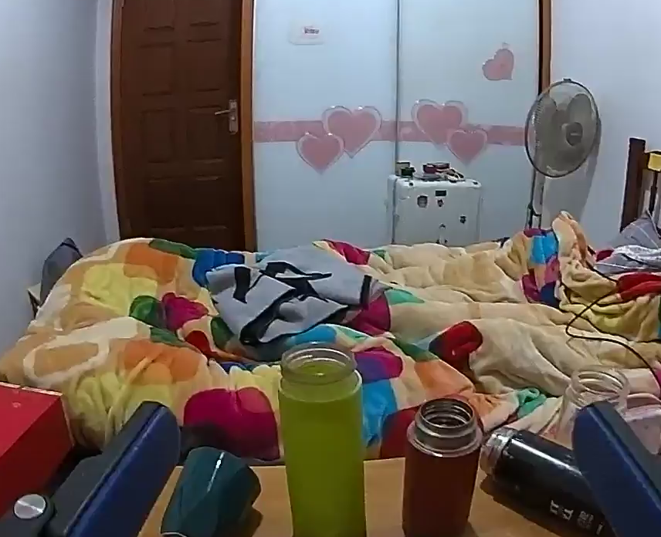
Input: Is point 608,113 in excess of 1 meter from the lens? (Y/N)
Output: Y
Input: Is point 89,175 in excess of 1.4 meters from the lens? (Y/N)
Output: Y
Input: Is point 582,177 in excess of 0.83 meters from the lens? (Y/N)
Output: Y
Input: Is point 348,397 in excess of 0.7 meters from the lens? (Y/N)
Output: N
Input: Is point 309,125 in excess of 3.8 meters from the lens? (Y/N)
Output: N
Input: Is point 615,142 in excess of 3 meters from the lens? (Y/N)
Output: N
